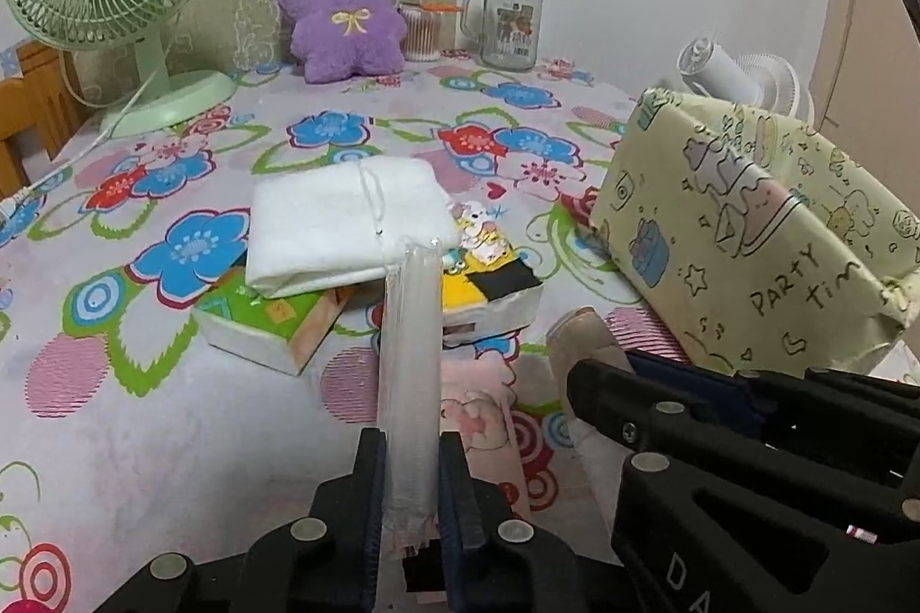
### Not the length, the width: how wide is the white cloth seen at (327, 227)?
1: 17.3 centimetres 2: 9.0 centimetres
2

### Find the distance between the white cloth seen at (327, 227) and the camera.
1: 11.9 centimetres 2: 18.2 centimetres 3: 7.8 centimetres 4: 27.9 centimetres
2

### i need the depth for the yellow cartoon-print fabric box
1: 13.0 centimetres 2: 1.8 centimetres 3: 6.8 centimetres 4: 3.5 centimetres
1

